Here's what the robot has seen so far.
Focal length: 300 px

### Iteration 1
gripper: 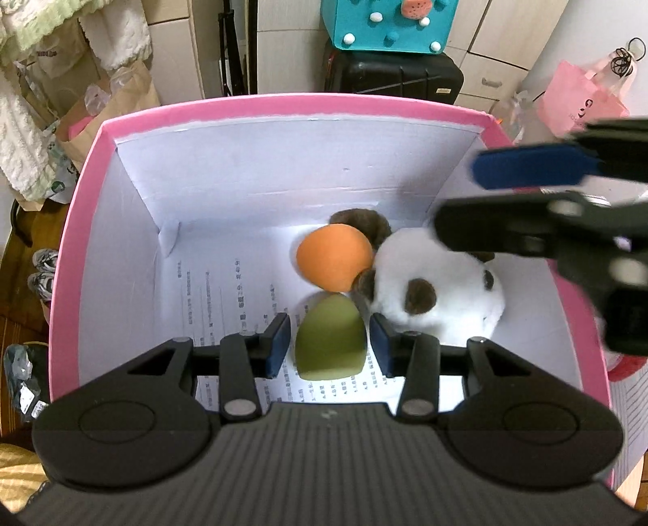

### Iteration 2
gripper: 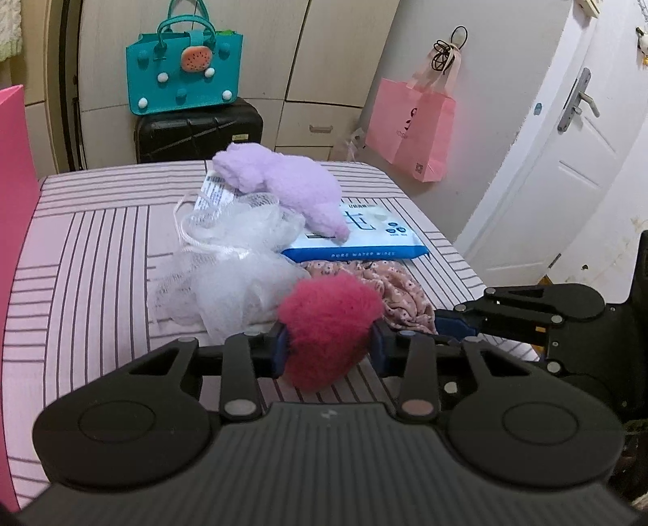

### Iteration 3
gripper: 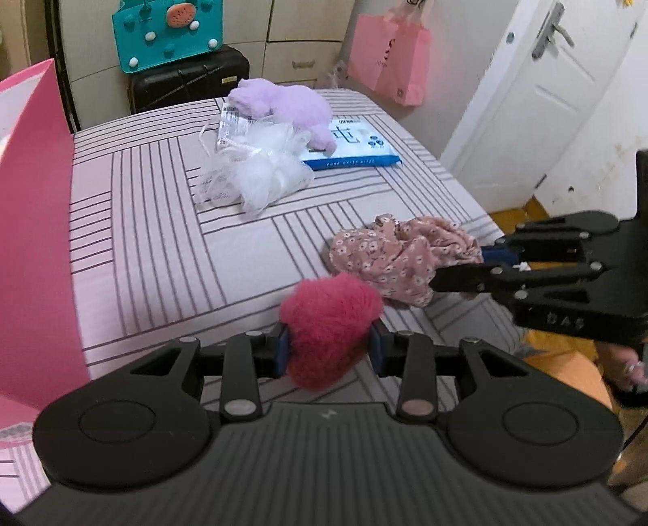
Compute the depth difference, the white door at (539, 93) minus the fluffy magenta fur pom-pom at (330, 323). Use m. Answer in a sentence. The white door at (539, 93) is farther by 0.615 meters.
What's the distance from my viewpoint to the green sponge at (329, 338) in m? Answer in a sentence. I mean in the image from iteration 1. The depth is 0.148 meters.
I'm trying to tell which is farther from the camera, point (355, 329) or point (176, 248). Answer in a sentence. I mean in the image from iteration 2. The farther one is point (176, 248).
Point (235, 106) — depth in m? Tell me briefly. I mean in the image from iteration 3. 0.263 meters from the camera.
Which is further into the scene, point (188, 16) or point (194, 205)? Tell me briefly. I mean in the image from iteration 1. Point (188, 16), I'd say.
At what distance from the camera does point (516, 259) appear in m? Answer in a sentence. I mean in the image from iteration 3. It's 0.175 meters away.
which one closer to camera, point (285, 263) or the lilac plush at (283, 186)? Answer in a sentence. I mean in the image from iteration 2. It looks like point (285, 263) is nearer.
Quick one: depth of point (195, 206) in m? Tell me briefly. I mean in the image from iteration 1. 0.170 meters or so.
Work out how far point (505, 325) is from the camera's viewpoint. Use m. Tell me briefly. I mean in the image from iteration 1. Depth: 0.149 meters.
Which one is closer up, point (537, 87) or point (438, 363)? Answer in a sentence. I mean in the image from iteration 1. Point (438, 363) is in front.
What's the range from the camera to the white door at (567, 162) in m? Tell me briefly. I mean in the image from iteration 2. Somewhere near 0.732 meters.
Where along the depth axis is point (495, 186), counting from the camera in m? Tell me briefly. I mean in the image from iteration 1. Roughly 0.117 meters.
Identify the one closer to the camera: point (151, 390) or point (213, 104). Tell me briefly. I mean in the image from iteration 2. Point (151, 390), it seems.
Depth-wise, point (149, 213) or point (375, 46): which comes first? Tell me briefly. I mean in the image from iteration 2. Should be point (149, 213).
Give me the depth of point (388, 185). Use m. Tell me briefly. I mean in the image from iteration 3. Around 0.289 meters.
